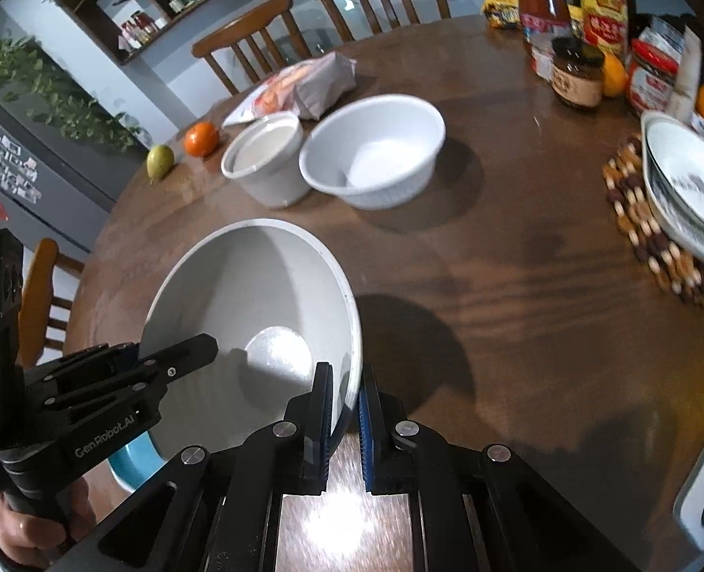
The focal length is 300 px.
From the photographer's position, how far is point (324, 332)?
16.0cm

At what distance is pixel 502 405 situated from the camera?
0.149 meters

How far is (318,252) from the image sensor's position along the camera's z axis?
13.0cm

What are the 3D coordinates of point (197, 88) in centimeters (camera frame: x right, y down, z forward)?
(-76.0, -99.7, 111.0)

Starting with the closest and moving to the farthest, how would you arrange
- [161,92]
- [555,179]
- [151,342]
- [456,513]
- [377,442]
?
[456,513]
[377,442]
[151,342]
[555,179]
[161,92]

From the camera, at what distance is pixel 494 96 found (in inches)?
10.02

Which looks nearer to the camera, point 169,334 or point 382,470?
point 382,470

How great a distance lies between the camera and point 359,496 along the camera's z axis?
6.03 inches

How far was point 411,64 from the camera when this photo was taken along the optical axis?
33.3 centimetres

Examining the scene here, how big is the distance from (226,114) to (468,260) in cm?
52.8

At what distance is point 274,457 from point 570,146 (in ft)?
1.018

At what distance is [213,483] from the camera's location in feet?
0.198

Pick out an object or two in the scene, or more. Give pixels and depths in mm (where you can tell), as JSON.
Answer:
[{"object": "bowl", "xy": [247, 301], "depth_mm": 179}, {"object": "beaded mat", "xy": [656, 242]}]

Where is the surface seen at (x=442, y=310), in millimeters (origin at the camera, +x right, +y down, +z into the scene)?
(59, 15, 187)

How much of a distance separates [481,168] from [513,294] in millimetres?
115

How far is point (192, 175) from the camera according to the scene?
1.345ft

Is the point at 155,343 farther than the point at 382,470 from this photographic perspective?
Yes

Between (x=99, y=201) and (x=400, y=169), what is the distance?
4.546 feet
